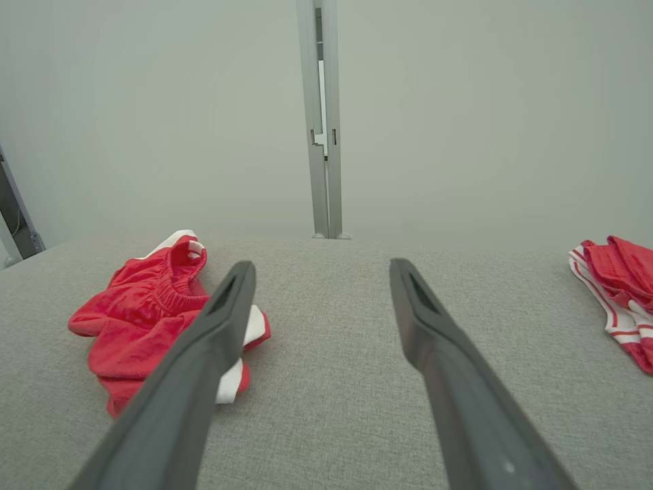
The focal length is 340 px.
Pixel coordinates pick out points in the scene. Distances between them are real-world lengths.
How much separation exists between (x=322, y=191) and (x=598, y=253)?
0.581 metres

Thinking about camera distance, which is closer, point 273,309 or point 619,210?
point 273,309

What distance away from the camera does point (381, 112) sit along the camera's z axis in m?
0.741

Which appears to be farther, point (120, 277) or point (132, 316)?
point (120, 277)

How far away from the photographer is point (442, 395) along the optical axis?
0.071 metres

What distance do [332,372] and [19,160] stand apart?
1.270m

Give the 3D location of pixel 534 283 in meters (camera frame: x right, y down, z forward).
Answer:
(0.236, 0.044, 0.390)

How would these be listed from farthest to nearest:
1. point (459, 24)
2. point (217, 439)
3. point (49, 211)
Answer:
point (49, 211)
point (459, 24)
point (217, 439)

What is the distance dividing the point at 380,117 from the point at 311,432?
66.9 centimetres

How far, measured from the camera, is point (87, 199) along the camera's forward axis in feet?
3.284

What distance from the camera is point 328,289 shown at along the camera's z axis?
15.30 inches

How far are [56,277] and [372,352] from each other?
1.536ft

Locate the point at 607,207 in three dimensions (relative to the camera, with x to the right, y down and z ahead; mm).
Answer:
(596, -80, 727)

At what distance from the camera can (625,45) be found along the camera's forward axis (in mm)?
606

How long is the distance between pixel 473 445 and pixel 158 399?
0.186 ft

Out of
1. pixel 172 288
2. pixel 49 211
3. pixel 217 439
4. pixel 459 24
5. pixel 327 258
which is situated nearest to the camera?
pixel 217 439

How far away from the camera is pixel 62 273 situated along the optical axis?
0.475 metres

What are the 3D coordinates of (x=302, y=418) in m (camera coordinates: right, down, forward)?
(-0.018, 0.127, 0.245)

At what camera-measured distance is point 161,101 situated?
826mm

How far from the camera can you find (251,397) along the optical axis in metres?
0.262

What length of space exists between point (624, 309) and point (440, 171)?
0.501 meters

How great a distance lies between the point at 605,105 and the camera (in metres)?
0.652

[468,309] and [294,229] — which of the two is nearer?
[468,309]
